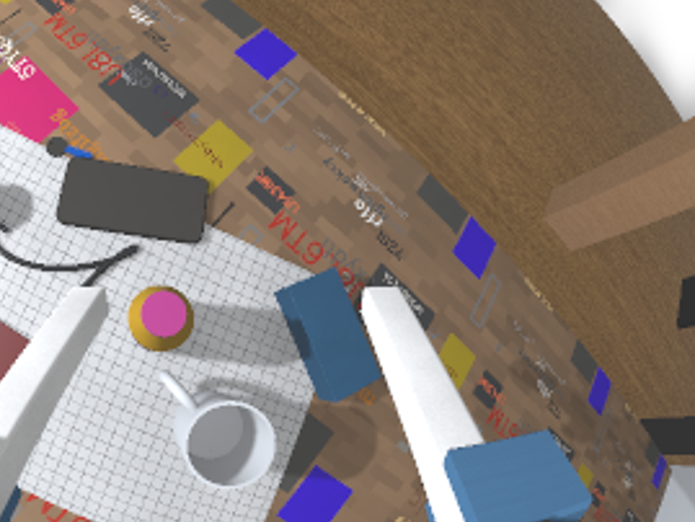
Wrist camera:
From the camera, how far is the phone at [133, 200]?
37.1 cm or so.
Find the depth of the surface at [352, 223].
Looks like 48.3 cm.
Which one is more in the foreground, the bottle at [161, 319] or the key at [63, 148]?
That's the bottle.
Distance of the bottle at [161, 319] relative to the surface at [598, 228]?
roughly 196.9 cm
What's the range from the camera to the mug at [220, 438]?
That's 36.9 cm.
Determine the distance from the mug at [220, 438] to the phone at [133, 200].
Approximately 23.7 cm.
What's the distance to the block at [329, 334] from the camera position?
Approximately 39.8 cm.
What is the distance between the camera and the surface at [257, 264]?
Estimated at 42.3 cm.
